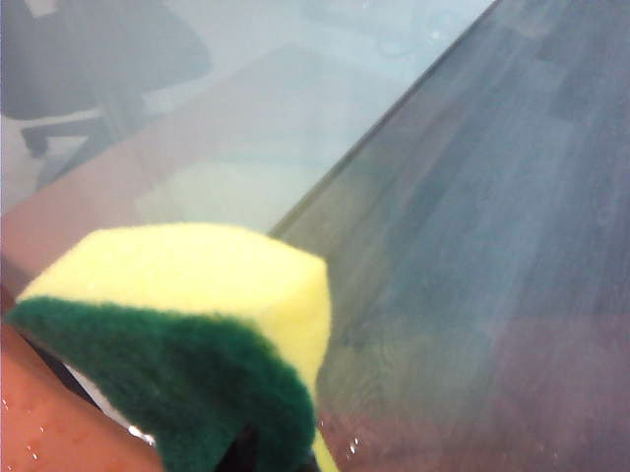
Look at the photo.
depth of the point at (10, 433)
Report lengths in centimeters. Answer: Approx. 27.8 cm
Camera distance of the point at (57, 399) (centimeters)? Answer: Approx. 29.7 cm
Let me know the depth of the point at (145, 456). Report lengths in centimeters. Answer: Approx. 27.8 cm
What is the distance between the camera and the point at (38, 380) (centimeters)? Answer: Approx. 30.7 cm
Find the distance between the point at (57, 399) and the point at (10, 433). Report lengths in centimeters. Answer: Approx. 3.1 cm
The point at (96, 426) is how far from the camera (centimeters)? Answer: Approx. 28.7 cm
